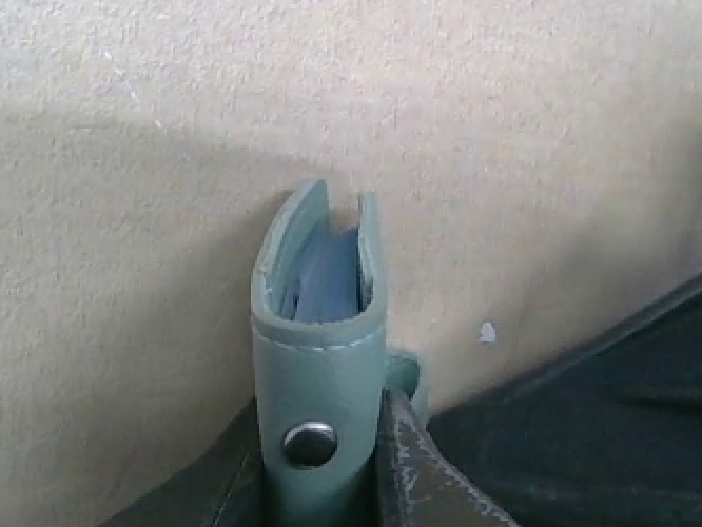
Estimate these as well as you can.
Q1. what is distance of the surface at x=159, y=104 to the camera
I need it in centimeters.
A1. 15.2cm

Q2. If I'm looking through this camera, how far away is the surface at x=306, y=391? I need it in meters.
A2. 0.104m

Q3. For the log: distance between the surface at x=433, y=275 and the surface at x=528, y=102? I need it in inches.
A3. 2.0in

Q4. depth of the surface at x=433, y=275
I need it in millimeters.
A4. 191mm

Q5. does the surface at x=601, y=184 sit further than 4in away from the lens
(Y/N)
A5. Y

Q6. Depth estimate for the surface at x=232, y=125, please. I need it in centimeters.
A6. 16.1cm

